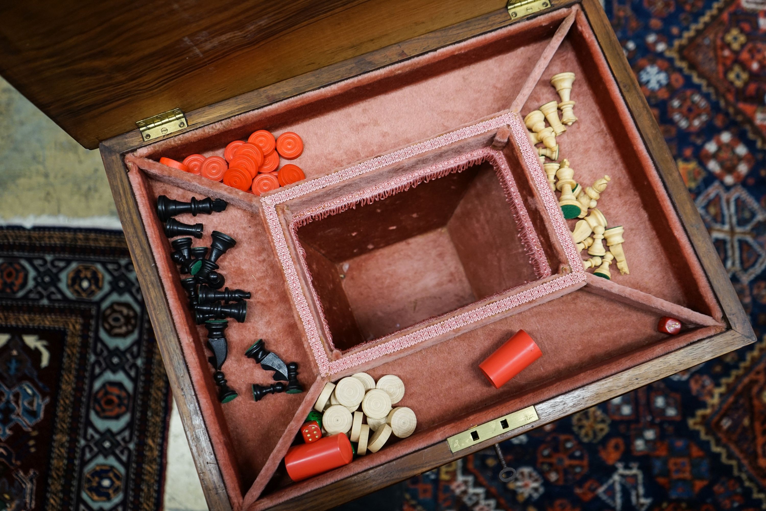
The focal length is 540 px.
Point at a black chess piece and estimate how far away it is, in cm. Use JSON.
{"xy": [188, 207], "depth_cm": 47.4}
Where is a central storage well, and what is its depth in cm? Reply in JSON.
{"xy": [415, 254], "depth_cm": 61.8}
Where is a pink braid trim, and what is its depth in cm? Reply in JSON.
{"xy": [456, 318], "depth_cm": 44.1}
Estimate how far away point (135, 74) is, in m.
0.415
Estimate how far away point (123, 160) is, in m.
0.463
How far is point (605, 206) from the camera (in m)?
0.496
